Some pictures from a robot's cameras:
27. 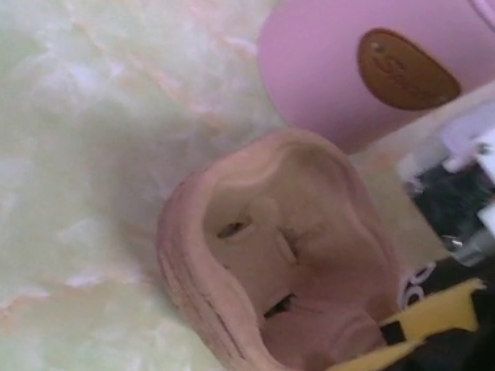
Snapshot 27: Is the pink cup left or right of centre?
right
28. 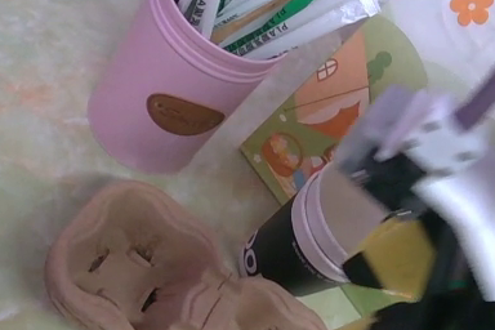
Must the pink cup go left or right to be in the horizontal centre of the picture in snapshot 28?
right
